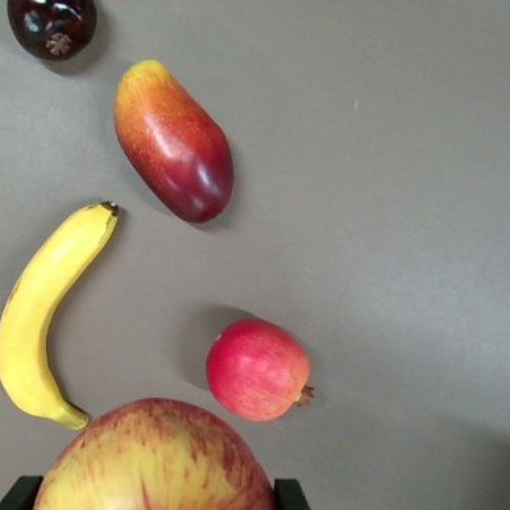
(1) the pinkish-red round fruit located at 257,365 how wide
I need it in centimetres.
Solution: roughly 7.5 cm
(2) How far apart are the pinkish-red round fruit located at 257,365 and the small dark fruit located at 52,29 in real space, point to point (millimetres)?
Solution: About 274 mm apart.
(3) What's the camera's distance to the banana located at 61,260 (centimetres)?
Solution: Roughly 38.7 cm.
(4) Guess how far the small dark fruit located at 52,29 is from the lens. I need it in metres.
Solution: That's 0.347 m.
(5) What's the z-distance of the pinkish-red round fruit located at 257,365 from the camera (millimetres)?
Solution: Looks like 370 mm.
